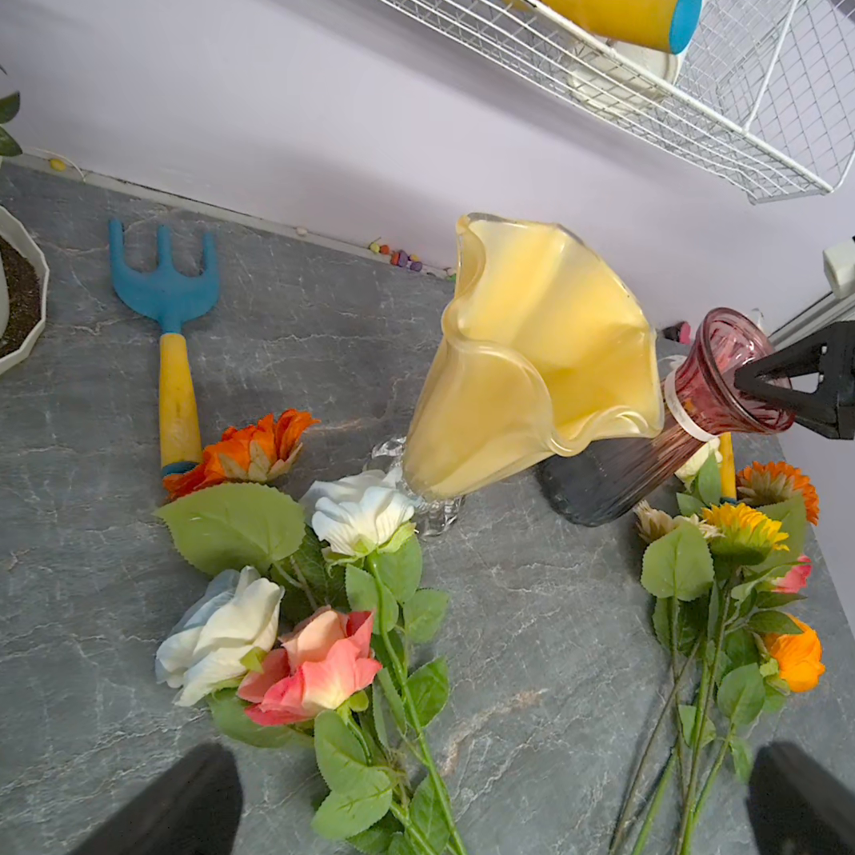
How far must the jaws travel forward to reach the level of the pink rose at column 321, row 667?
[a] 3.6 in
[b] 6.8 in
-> [b] 6.8 in
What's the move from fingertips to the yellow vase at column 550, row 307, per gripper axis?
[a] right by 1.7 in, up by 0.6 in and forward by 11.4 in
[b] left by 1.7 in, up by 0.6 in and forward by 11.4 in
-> [a] right by 1.7 in, up by 0.6 in and forward by 11.4 in
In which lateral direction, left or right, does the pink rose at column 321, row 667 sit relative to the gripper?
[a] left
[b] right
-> [a] left
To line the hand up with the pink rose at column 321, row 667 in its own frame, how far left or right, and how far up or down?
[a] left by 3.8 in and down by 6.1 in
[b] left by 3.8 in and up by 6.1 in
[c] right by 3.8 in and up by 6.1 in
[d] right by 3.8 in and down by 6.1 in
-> [a] left by 3.8 in and down by 6.1 in
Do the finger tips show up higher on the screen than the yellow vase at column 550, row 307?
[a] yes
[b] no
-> [b] no
